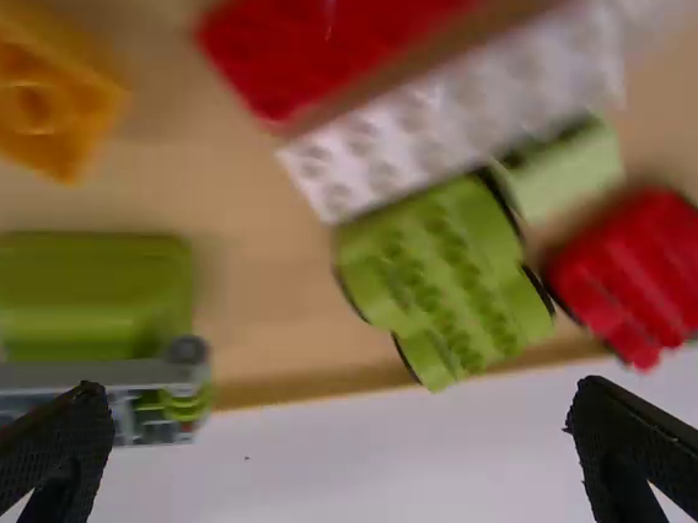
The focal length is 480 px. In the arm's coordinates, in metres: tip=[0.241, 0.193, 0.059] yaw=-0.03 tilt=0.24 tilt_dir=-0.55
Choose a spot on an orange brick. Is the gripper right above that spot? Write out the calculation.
Orange brick: pixel (21, 74)
Going straight down, the gripper lands at: (288, 199)
Gap right in the picture ≈ -0.062 m
Gap up in the picture ≈ 0.051 m
Picture right, in the arm's axes = (cos(yaw), sin(yaw)) = (cos(-0.03), sin(-0.03)) = (1.000, -0.030)
Picture up, in the arm's axes = (-sin(yaw), cos(yaw)) = (0.030, 1.000)
Move = gap right * picture right + gap up * picture up = -0.062 * (1.000, -0.030) + 0.051 * (0.030, 1.000) = (-0.060, 0.053) m
Goal = tip + move = (0.241, 0.193) + (-0.060, 0.053) = (0.181, 0.246) m
Distance to move = sqrt((-0.060)^2 + 0.053^2) = 0.080 m
Lined up (within 0.02 m)? 0.080 >= 0.02, so no
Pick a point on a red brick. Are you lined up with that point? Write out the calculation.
Red brick: pixel (342, 14)
Going straight down, the gripper lands at: (288, 199)
Gap right in the picture ≈ 0.015 m
Gap up in the picture ≈ 0.061 m
Picture right, in the arm's axes = (cos(yaw), sin(yaw)) = (cos(-0.03), sin(-0.03)) = (1.000, -0.030)
Picture up, in the arm's axes = (-sin(yaw), cos(yaw)) = (0.030, 1.000)
Move = gap right * picture right + gap up * picture up = 0.015 * (1.000, -0.030) + 0.061 * (0.030, 1.000) = (0.017, 0.061) m
Goal = tip + move = (0.241, 0.193) + (0.017, 0.061) = (0.258, 0.254) m
Distance to move = sqrt(0.017^2 + 0.061^2) = 0.063 m
Lined up (within 0.02 m)? 0.063 >= 0.02, so no
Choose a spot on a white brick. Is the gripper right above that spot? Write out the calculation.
White brick: pixel (429, 119)
Going straight down, the gripper lands at: (288, 199)
Gap right in the picture ≈ 0.040 m
Gap up in the picture ≈ 0.032 m
Picture right, in the arm's axes = (cos(yaw), sin(yaw)) = (cos(-0.03), sin(-0.03)) = (1.000, -0.030)
Picture up, in the arm's axes = (-sin(yaw), cos(yaw)) = (0.030, 1.000)
Move = gap right * picture right + gap up * picture up = 0.040 * (1.000, -0.030) + 0.032 * (0.030, 1.000) = (0.041, 0.031) m
Goal = tip + move = (0.241, 0.193) + (0.041, 0.031) = (0.282, 0.224) m
Distance to move = sqrt(0.041^2 + 0.031^2) = 0.051 m
Lined up (within 0.02 m)? 0.051 >= 0.02, so no
